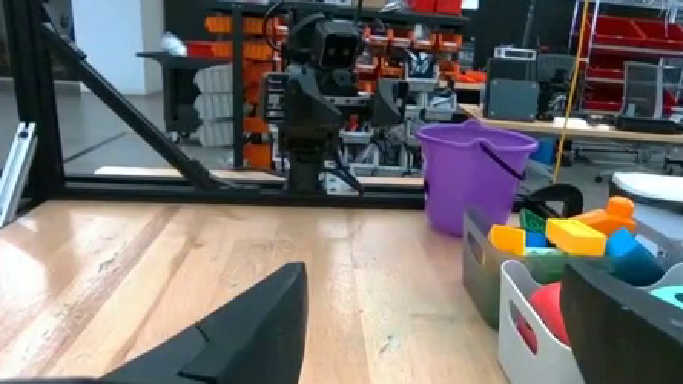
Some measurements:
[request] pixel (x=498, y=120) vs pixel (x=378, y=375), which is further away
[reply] pixel (x=498, y=120)
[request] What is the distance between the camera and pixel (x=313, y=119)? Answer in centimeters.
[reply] 57 cm
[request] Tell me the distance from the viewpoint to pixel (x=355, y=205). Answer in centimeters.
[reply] 76 cm
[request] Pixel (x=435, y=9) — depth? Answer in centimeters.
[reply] 232 cm
